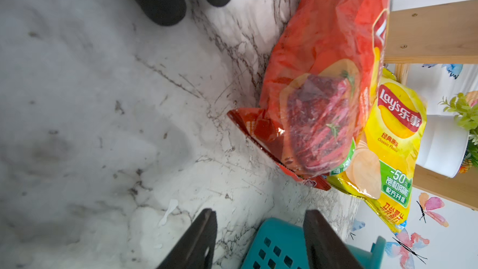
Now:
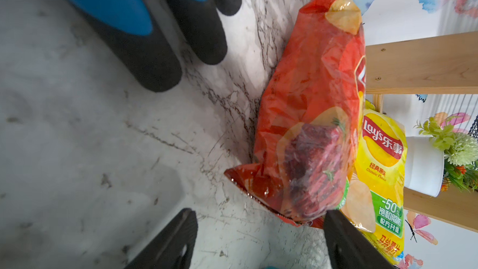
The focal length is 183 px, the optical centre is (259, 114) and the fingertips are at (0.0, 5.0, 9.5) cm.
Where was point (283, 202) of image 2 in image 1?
[284, 149]
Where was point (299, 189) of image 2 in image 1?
[300, 137]
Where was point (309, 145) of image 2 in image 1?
[313, 95]
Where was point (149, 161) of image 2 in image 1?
[158, 97]
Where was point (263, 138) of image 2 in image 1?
[268, 87]
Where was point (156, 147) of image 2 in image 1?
[164, 85]
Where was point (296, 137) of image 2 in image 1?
[300, 86]
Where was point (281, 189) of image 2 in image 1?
[281, 134]
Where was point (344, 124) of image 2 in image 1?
[353, 78]
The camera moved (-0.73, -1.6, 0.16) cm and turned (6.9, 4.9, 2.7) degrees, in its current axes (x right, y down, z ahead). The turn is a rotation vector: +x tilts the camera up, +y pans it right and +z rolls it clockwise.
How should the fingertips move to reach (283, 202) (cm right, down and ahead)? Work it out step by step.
Same point in image 1: (284, 149)
Lens distortion: small, but non-square pixels can throw off triangulation
Estimated depth ≈ 10.8 cm
Right of the camera ≈ 1.4 cm
Down from the camera ≈ 4.9 cm
Offset = (right, down, depth) − fingertips = (1.4, 4.9, 10.8) − (0.0, 5.0, 9.5) = (1.4, -0.1, 1.3) cm
Between the fingers? maybe
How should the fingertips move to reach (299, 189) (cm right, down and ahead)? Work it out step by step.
Same point in image 1: (300, 137)
Lens distortion: small, but non-square pixels can throw off triangulation
Estimated depth ≈ 10.5 cm
Right of the camera ≈ 2.3 cm
Down from the camera ≈ 4.0 cm
Offset = (right, down, depth) − fingertips = (2.3, 4.0, 10.5) − (0.0, 5.0, 9.5) = (2.3, -1.0, 1.0) cm
Between the fingers? maybe
